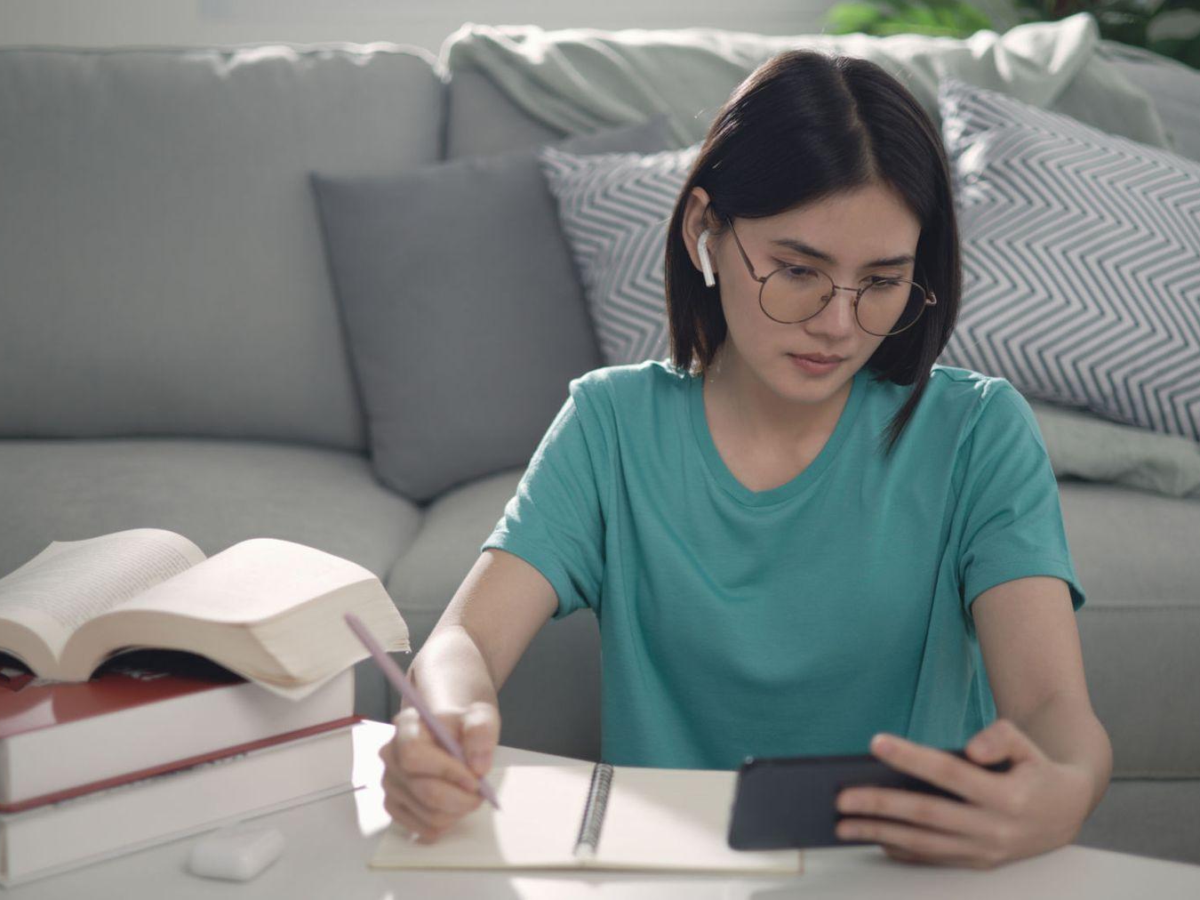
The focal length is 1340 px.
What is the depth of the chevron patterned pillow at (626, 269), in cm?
177.5
